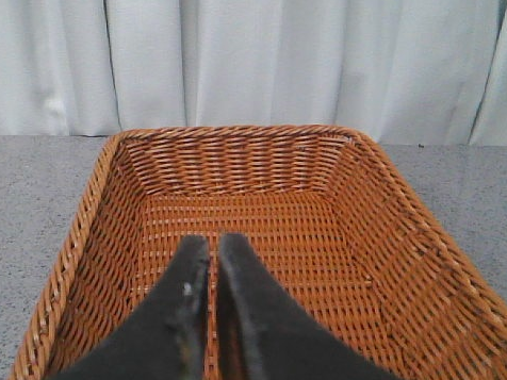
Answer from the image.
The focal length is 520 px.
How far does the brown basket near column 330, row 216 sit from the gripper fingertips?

35.6 centimetres from the fingertips.

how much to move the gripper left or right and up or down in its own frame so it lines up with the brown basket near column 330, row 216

Shift 10.8 centimetres to the right and 14.3 centimetres down.

